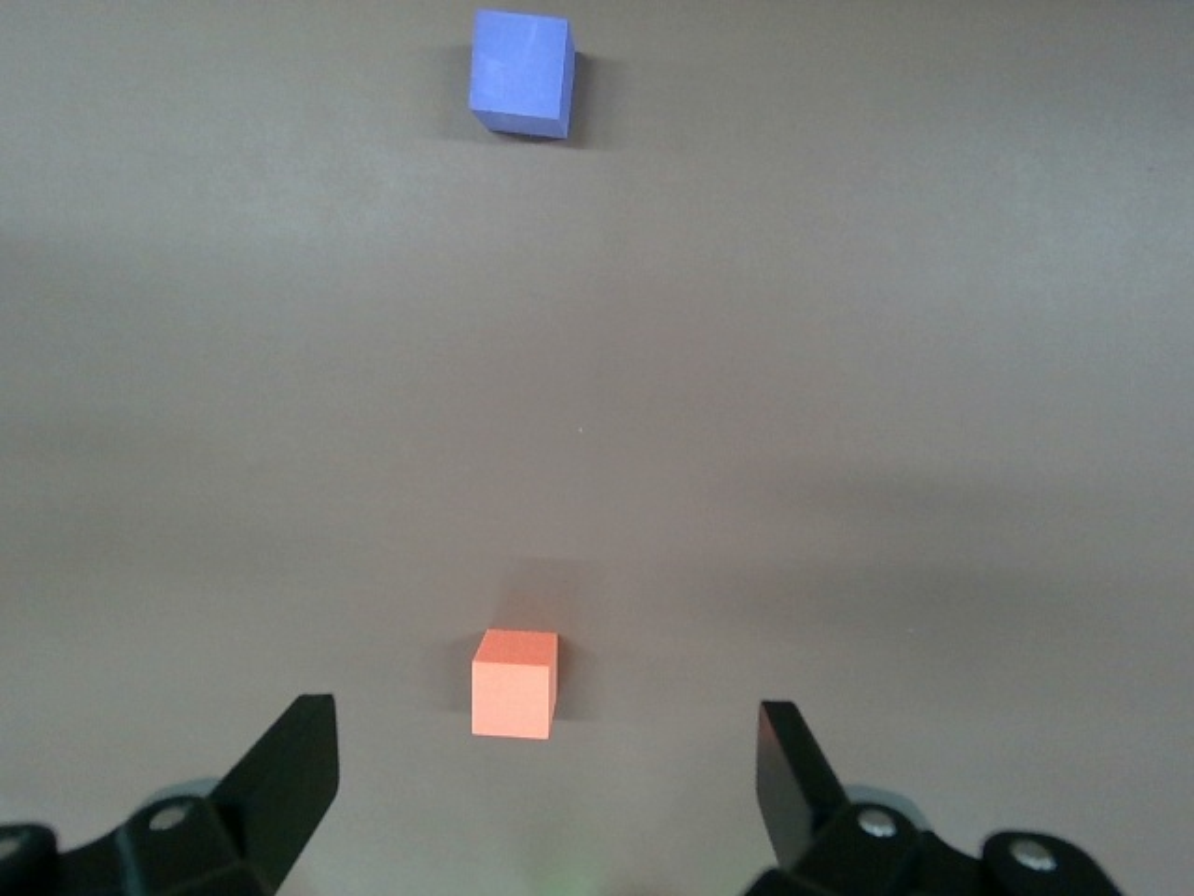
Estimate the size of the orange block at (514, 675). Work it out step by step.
True size: about 8.2 cm
Edge pixels: (514, 631), (514, 736)
Size in pixels = 736 - 631 = 105 px
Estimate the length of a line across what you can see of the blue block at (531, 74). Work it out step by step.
True size: about 6.4 cm
Edge pixels: (472, 69), (571, 78)
Size in pixels = sqrt((571 - 472)^2 + (78 - 69)^2) = 99 px
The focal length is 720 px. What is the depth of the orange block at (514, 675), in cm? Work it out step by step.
Depth = focal length * true size / size in pixels = 720 * 8.2 / 105 = 56.2 cm
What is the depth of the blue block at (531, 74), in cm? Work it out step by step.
Depth = focal length * true size / size in pixels = 720 * 6.4 / 99 = 46.5 cm
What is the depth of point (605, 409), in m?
0.569
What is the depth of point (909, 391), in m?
0.557
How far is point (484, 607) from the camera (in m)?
0.608
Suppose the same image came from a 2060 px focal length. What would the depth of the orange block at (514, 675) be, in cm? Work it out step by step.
Depth = focal length * true size / size in pixels = 2060 * 8.2 / 105 = 160.9 cm
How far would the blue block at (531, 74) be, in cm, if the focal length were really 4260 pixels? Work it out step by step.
Depth = focal length * true size / size in pixels = 4260 * 6.4 / 99 = 275.4 cm
